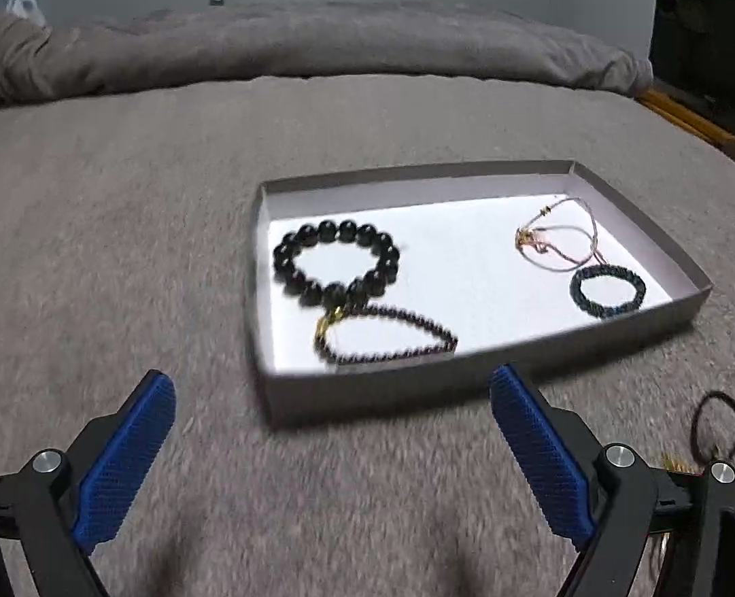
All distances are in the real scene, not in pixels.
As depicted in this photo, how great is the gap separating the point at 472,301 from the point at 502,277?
3.6cm

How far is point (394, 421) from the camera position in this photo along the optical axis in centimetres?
18.9

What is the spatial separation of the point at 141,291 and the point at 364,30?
0.67 m

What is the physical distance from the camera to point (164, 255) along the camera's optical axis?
27.7 cm

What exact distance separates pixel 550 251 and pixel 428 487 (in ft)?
0.69

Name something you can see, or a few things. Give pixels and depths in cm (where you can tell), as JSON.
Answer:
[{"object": "pink cord bracelet", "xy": [559, 236]}, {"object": "dark blue braided bracelet", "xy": [606, 290]}, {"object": "shallow grey tray", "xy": [476, 379], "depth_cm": 19.4}, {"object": "gold charm", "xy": [336, 316], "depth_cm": 23.8}, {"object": "large black bead bracelet", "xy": [334, 261]}, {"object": "rolled grey duvet", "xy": [307, 46], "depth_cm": 64.7}]

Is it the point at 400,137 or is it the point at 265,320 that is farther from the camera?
the point at 400,137

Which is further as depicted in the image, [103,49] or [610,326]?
[103,49]

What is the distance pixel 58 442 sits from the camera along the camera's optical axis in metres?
0.16

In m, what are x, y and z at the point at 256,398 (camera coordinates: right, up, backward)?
(-0.054, -0.050, -0.198)

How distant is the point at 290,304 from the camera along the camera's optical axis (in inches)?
9.75

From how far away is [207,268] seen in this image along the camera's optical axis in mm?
270

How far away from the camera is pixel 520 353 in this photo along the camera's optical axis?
18.8cm

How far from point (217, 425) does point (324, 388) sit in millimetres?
57

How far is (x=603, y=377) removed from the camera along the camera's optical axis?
0.20m

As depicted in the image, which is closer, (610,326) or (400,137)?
(610,326)

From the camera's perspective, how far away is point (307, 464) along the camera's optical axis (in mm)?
172

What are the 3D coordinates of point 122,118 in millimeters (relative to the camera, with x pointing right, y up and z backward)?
(-366, 265, -508)
